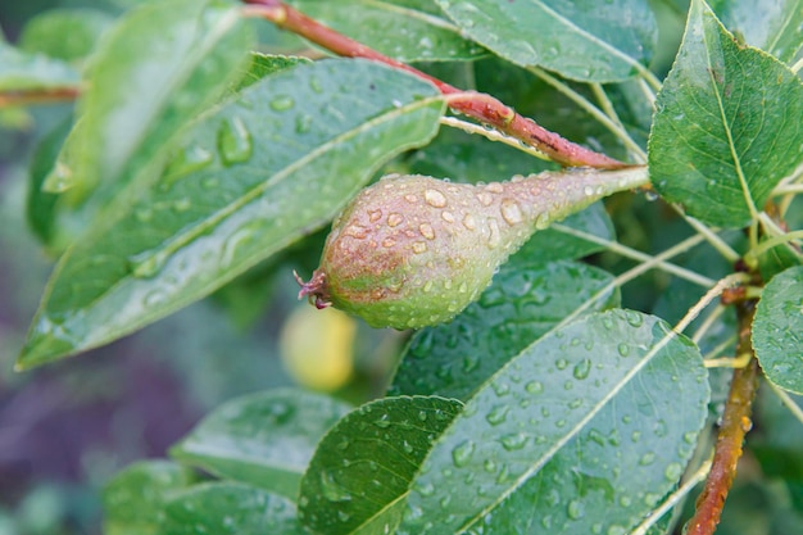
**Question:** Relative to the camera, is the green leaf at pixel 234,199 nearer than point 577,22? Return JSON.
**Answer:** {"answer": true}

**Question:** quick check: point 402,441 or point 305,150 closer to cam? Return JSON.
**Answer:** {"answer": "point 305,150"}

**Question:** checking depth order, point 329,1 or the green pear at pixel 440,241 nearer the camera? Return JSON.
**Answer:** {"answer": "green pear at pixel 440,241"}

**Question:** Estimate the true distance between the green leaf at pixel 234,199 and the green pear at pixel 440,241. Measure in centimeters. Return JSON.
**Answer:** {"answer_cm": 4.1}

